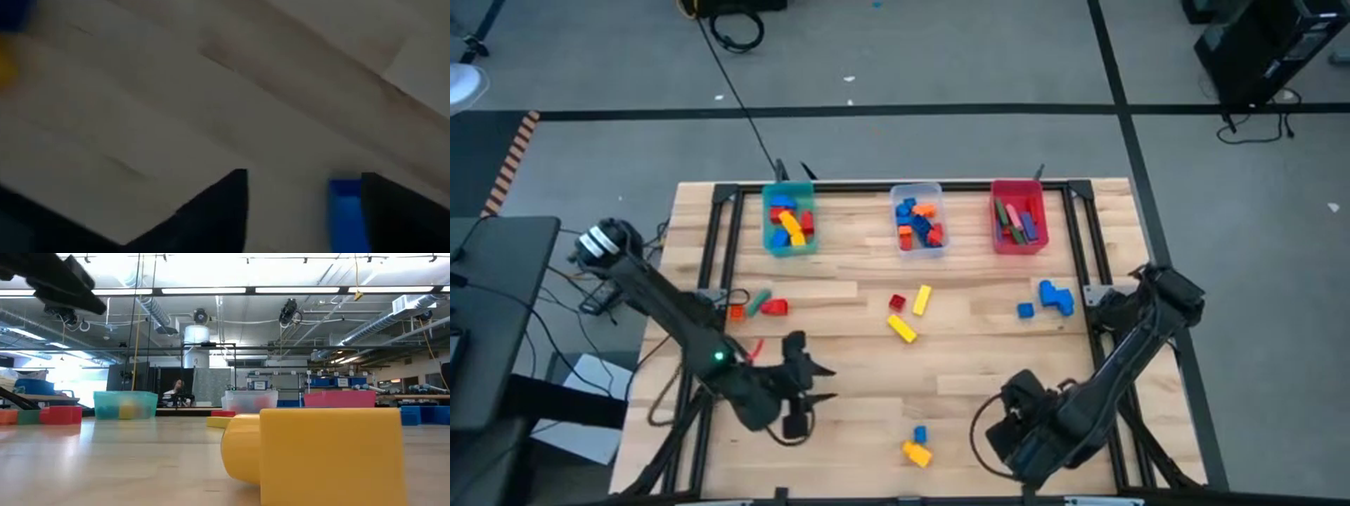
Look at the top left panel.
Prompt: Suppose you drive the end effector forward by 200 millimetres. Would you still come up short of the small blue plastic brick at (349, 226)? Answer yes or no.
Response: No

Prompt: Seen from my wrist camera, is the small blue plastic brick at (349, 226) above or below my line, and how far in mm?
Response: 78 down

Prompt: Before grasping the small blue plastic brick at (349, 226), does the gripper need to go left? Answer yes or no.
Response: No

